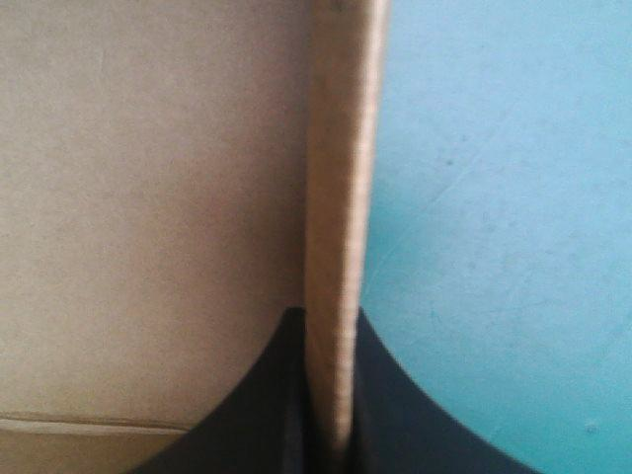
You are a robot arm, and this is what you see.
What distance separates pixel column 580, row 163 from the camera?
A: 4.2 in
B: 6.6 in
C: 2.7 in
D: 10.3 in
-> B
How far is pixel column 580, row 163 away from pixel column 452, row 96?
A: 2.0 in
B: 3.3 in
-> A
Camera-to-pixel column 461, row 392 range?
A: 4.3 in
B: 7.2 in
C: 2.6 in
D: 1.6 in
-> B
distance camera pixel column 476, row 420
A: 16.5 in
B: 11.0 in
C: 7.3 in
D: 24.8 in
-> C
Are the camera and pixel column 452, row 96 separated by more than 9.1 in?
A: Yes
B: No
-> B
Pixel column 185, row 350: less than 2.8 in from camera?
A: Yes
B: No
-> B
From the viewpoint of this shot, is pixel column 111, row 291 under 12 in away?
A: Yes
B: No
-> A
